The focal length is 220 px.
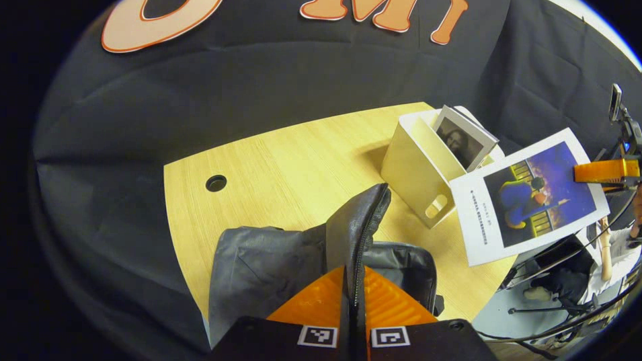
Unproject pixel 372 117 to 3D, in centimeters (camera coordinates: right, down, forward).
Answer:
(20.2, -29.2, 81.9)

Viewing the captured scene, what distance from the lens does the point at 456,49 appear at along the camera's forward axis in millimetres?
611

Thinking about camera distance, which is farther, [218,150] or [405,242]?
[218,150]

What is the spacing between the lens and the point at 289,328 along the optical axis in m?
0.066

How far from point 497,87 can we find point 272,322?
1.425 meters

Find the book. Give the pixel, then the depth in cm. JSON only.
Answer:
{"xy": [529, 196], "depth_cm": 21.6}

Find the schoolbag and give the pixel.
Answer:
(324, 263)

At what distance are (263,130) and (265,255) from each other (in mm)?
446

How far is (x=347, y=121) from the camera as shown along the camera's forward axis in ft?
2.564

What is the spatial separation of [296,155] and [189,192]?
334 millimetres

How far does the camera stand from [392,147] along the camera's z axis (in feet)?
1.726

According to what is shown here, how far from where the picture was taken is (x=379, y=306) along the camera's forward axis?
8.7cm

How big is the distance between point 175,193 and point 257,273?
353 millimetres

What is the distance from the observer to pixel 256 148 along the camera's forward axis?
63.7 cm

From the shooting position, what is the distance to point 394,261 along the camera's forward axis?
0.373m

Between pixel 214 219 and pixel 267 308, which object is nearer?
pixel 267 308

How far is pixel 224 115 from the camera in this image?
528mm

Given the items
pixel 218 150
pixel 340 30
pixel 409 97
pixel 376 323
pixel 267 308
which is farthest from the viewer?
pixel 409 97

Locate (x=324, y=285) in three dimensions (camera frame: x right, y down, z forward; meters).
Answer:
(0.000, 0.069, 0.111)
